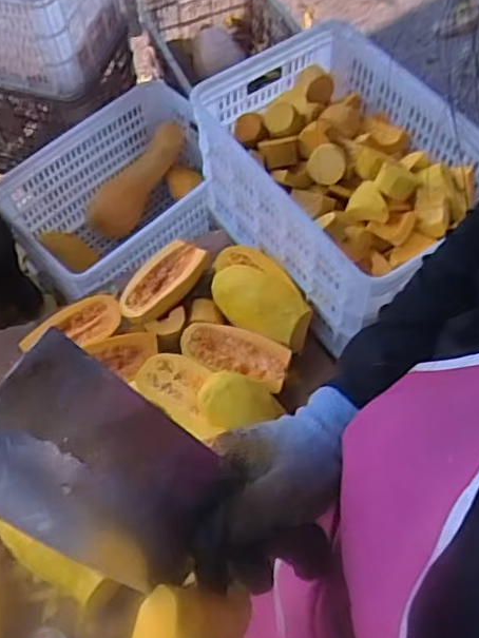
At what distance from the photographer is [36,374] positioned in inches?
12.60

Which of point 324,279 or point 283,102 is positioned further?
point 283,102

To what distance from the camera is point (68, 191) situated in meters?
1.65

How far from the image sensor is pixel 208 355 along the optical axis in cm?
117.1

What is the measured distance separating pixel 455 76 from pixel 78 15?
49.63 inches

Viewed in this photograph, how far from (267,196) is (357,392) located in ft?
2.44

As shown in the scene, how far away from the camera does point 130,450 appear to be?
367 millimetres

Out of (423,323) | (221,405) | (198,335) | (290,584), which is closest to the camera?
(423,323)

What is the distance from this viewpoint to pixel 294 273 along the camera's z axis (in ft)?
3.98

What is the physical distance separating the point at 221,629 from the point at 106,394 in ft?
0.47

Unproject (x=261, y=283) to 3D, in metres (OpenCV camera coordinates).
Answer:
(0.041, -0.068, 1.208)

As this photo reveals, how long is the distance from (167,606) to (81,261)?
1.46 meters

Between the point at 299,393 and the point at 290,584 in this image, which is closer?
the point at 290,584

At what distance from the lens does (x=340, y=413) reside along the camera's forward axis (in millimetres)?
429

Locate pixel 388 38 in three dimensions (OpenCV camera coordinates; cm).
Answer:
(54.0, -101.7, 231.9)

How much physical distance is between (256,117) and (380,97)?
25.7 centimetres

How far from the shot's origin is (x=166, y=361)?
1151mm

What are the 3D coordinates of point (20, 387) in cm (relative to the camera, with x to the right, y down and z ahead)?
(-11.0, 3.4, 31.7)

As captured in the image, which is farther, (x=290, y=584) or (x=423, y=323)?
(x=290, y=584)

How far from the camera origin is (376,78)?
4.238ft

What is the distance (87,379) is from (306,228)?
2.611ft

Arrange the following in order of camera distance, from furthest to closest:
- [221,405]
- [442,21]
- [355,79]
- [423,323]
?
[442,21] → [355,79] → [221,405] → [423,323]

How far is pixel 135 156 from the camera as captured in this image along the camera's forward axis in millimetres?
1739
